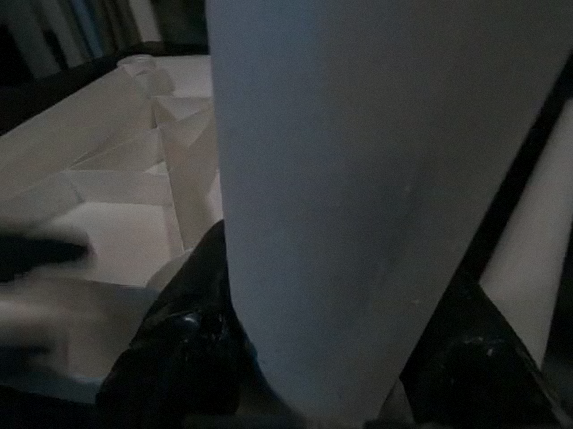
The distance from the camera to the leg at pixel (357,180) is two inches.
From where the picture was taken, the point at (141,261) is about twelve inches away.
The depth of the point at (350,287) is two inches.
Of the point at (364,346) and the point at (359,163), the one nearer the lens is the point at (359,163).
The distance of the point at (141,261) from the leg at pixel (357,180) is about twelve inches.
